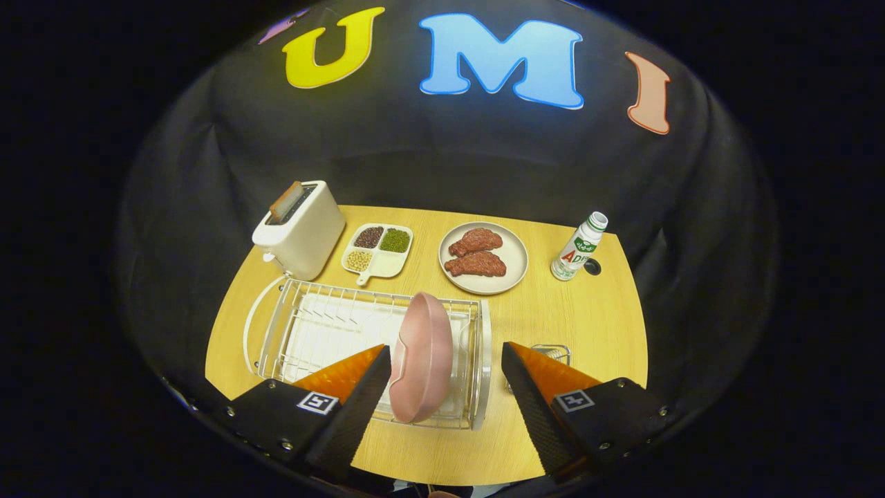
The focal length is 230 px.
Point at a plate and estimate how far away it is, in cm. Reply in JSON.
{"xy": [484, 286], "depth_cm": 46.5}
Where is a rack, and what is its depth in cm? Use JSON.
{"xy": [330, 320], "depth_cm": 39.9}
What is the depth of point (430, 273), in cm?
49.3
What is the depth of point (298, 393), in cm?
6.2
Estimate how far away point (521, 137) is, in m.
0.413
